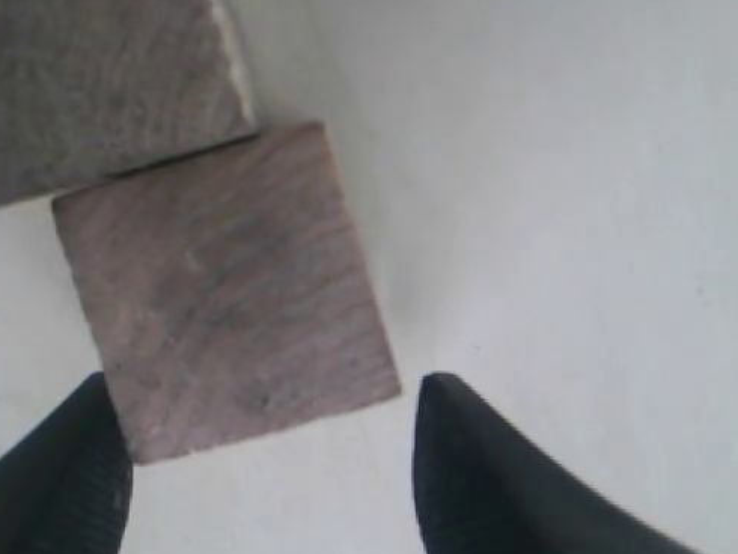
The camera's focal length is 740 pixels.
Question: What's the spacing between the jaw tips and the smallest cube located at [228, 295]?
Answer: Around 33 mm.

